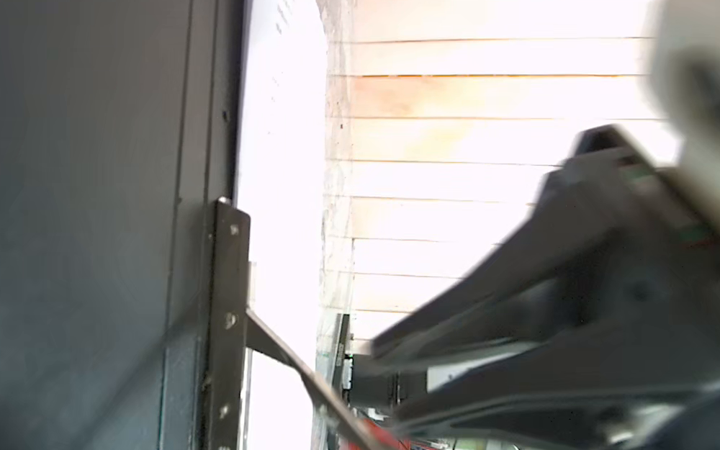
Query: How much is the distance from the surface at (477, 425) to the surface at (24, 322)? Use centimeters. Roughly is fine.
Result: 13
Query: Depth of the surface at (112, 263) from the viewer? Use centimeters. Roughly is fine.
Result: 8
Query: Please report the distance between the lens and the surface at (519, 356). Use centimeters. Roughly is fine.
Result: 13
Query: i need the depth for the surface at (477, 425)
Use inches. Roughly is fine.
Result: 6
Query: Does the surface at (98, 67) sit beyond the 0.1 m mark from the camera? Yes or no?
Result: No.
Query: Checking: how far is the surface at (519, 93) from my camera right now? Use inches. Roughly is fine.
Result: 33
